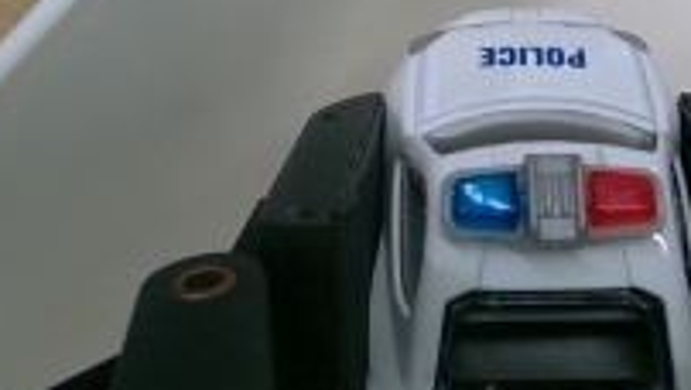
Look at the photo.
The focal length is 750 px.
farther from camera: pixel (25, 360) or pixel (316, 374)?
pixel (25, 360)
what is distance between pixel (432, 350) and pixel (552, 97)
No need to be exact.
~3cm
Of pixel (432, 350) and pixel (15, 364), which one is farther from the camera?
pixel (15, 364)
